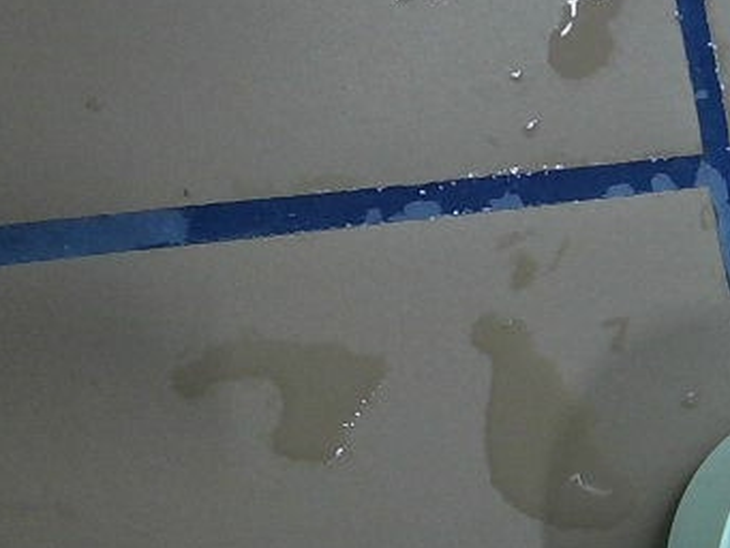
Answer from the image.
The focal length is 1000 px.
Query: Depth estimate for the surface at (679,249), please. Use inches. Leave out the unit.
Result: 11.5
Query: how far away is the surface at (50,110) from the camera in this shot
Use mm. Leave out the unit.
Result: 256
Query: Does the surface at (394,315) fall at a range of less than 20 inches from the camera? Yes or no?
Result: Yes.
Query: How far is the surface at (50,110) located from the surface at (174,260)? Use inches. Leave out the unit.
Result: 1.9
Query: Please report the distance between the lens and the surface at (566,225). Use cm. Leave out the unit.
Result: 28.5
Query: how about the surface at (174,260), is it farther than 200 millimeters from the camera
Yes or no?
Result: Yes.
